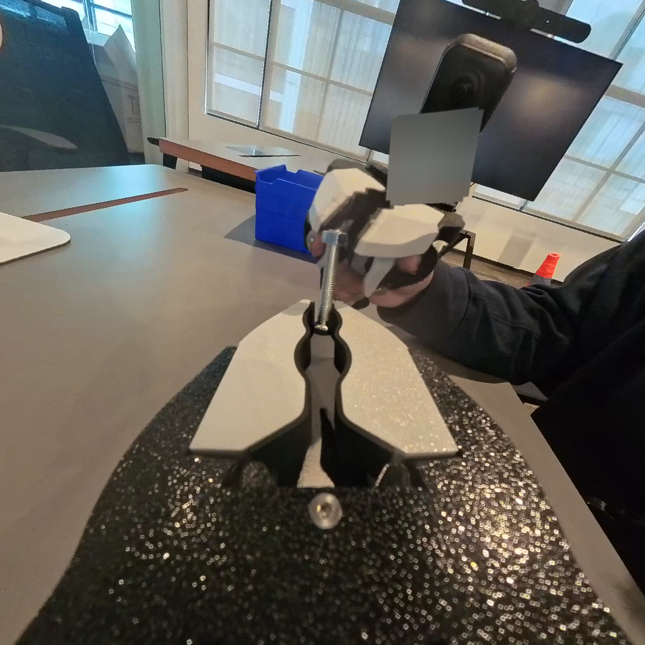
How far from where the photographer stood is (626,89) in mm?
2879

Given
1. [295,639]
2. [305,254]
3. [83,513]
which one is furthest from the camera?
[305,254]

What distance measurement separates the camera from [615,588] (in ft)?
0.51

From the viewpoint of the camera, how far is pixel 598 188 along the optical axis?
340.4cm

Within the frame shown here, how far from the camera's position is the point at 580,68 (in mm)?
1984

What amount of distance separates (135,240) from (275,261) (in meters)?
0.18

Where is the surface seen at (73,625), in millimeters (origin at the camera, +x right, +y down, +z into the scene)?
(-36, 43, 39)

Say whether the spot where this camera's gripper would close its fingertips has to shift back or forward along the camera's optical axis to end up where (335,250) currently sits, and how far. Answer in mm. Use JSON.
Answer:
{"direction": "back", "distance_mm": 33}

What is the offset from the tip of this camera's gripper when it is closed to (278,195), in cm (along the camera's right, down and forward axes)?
(-6.6, -18.4, 26.8)

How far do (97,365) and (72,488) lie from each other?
85 mm

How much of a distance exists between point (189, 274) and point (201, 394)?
279mm

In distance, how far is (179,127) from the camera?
3481mm

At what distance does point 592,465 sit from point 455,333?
0.15 m

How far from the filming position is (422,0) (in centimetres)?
191.8

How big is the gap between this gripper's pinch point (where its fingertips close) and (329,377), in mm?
109

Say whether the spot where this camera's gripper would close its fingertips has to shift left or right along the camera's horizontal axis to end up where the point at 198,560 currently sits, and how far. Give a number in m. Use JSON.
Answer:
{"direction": "left", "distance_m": 0.020}

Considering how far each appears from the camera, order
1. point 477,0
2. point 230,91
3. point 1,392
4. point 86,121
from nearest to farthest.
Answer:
point 1,392 → point 86,121 → point 477,0 → point 230,91

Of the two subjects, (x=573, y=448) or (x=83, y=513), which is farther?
(x=573, y=448)

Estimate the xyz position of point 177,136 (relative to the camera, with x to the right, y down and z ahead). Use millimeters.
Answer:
(-1857, -2383, 3475)

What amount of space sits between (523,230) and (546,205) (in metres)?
0.37

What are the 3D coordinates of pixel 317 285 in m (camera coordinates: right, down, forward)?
(-0.007, -0.052, 0.381)

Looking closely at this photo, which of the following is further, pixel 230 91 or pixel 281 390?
pixel 230 91

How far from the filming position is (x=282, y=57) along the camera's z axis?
3230 mm

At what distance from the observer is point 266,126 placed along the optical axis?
3588mm

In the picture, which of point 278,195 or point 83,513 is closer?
point 83,513

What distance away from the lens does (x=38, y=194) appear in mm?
387

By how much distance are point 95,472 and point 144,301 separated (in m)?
0.16
